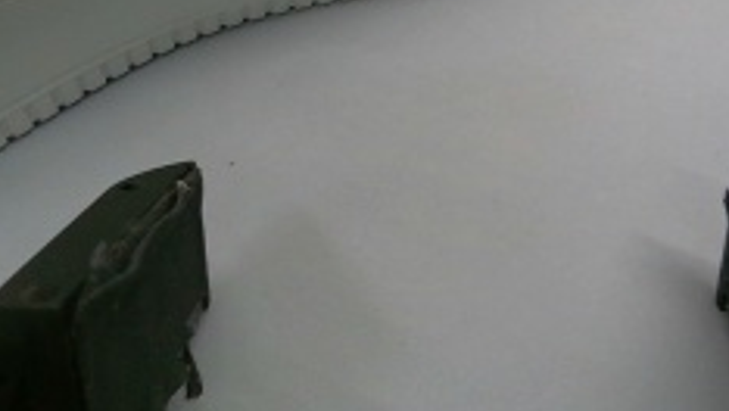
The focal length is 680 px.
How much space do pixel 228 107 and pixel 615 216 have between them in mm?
73

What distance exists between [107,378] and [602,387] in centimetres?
6.5

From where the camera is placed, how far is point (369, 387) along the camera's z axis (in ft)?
0.320

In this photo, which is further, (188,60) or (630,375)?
(188,60)

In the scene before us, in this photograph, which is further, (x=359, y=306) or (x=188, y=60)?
(x=188, y=60)

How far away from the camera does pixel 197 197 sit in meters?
0.087

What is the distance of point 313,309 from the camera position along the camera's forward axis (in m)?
0.105

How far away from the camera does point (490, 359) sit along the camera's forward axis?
99mm

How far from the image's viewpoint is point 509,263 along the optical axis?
0.351 ft

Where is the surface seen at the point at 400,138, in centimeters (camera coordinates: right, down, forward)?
(0.7, -1.2, 12.3)

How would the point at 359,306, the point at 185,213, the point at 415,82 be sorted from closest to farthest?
the point at 185,213 → the point at 359,306 → the point at 415,82

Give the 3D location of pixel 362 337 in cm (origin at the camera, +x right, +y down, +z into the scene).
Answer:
(0.0, 1.9, 10.2)

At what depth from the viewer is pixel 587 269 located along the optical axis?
10.6 cm

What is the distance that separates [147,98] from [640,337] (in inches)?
3.82

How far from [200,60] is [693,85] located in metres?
0.097

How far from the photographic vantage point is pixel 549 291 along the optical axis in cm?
10.4

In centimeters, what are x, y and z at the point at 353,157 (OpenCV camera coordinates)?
(-0.2, -0.9, 12.1)

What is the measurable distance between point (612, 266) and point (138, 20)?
9.3 cm

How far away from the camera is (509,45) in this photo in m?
0.135

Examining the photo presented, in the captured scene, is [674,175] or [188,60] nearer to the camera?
[674,175]

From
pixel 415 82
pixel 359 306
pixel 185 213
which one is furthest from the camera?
pixel 415 82

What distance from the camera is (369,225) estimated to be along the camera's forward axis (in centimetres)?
11.3

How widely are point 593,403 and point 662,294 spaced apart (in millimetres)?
21
